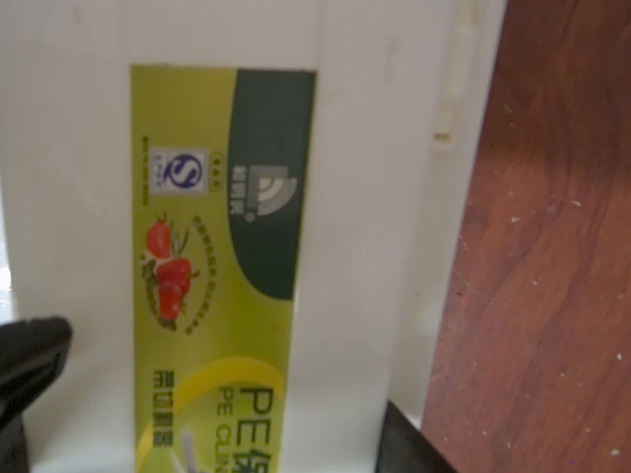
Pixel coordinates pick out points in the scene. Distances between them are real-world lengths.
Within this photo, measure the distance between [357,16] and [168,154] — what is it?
3.9cm

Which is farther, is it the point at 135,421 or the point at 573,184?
the point at 573,184

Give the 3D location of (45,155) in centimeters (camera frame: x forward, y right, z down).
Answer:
(6.3, -4.6, -1.3)

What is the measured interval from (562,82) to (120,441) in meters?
0.159

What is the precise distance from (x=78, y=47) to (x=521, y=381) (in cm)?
18.5

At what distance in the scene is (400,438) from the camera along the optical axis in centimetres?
9.4

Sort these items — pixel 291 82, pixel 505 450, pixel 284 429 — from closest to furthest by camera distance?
pixel 291 82 → pixel 284 429 → pixel 505 450

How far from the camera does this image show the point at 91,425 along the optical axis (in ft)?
0.267

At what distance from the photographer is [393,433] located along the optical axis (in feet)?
0.312

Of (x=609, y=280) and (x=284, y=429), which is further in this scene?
(x=609, y=280)

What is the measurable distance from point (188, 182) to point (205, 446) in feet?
0.178

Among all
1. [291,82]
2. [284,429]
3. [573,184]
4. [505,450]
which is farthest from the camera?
[505,450]

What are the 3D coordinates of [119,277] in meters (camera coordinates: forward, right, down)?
(0.073, -0.037, 0.007)

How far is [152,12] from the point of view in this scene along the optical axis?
62 mm

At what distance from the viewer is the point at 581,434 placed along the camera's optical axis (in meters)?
0.186

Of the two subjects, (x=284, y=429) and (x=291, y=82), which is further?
(x=284, y=429)

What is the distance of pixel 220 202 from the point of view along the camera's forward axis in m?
0.073

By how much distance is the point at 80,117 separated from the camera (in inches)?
2.46

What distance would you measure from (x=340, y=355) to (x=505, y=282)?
104 millimetres

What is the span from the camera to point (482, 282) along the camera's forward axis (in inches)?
6.84

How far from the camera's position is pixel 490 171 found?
16.1 cm

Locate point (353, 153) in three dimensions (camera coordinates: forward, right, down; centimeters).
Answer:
(7.7, 0.6, -1.4)
